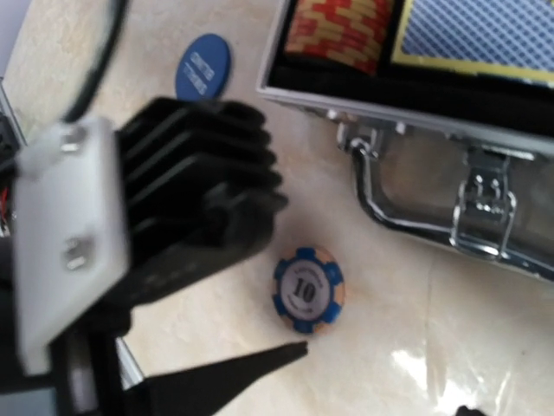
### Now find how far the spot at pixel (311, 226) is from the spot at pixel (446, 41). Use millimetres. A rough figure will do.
roughly 101 mm

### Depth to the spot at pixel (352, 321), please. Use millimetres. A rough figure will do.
Depth: 188 mm.

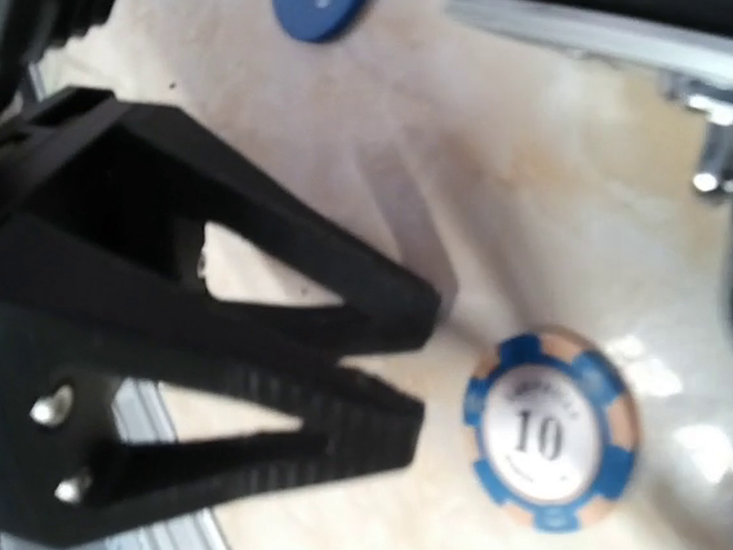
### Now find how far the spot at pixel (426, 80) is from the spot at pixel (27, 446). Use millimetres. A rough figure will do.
roughly 112 mm

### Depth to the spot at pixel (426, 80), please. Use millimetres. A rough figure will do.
Depth: 148 mm.

